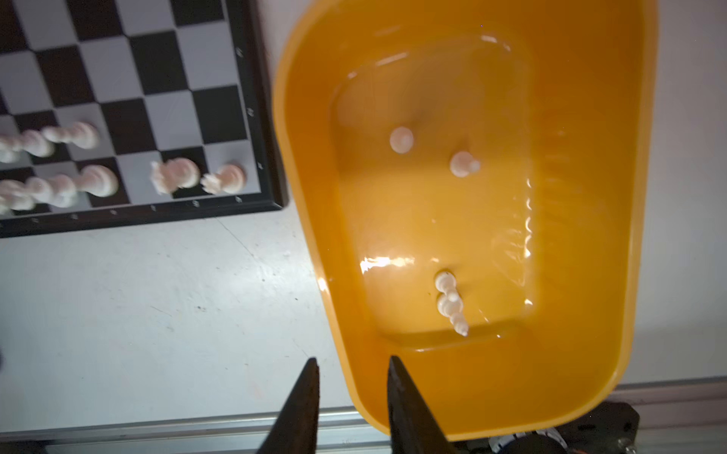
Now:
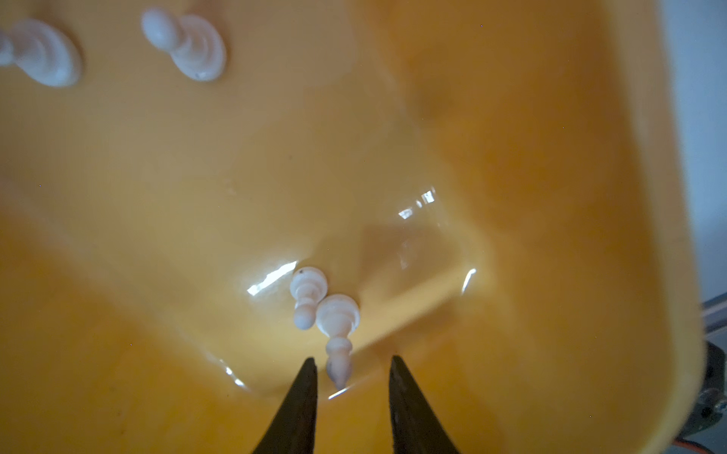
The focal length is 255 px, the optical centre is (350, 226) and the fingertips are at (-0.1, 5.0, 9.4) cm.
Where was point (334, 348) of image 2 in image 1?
[459, 317]
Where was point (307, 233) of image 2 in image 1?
[457, 255]
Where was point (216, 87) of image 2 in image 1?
[456, 177]
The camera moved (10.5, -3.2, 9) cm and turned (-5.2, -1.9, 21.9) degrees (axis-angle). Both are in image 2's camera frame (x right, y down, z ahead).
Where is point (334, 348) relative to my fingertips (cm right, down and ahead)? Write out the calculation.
Match in image 1: (459, 317)
Lens distortion: small
With the camera's turn undone = (459, 317) rotated by (5.2, 1.9, -21.9) degrees = (488, 245)
Shift in x = 488 - 334 = 154 px
Pixels from centre = 488 - 350 = 138 px
Depth = (focal length × move right - pixels from centre × move ahead) / shift = (255 × 10.5 - 138 × 9) / 154 = (2677.5 - 1242) / 154 = 1435.5 / 154 = 9.3 cm
Right of the camera ≈ -0.6 cm
Down from the camera ≈ 4.2 cm
From the fingertips = (right, down, depth) - fingertips = (-0.6, 4.2, 9.3) - (-0.1, 5.0, 9.4) = (-0.5, -0.8, -0.1) cm
Between the fingers? yes
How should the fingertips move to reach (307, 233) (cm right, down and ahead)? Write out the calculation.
Match in image 1: (457, 255)
Lens distortion: small
With the camera's turn undone = (457, 255) rotated by (5.2, 1.9, -21.9) degrees = (466, 188)
Shift in x = 466 - 307 = 159 px
Pixels from centre = 466 - 350 = 116 px
Depth = (focal length × move right - pixels from centre × move ahead) / shift = (255 × 10.5 - 116 × 9) / 159 = (2677.5 - 1044) / 159 = 1633.5 / 159 = 10.3 cm
Right of the camera = (x - centre x) × depth / focal length = (307 - 350) × 10.3 / 255 = -1.7 cm
Down from the camera = (y - centre y) × depth / focal length = (233 - 226) × 10.3 / 255 = 0.3 cm
From the fingertips = (right, down, depth) - fingertips = (-1.7, 0.3, 10.3) - (-0.1, 5.0, 9.4) = (-1.6, -4.7, 0.9) cm
Between the fingers? no
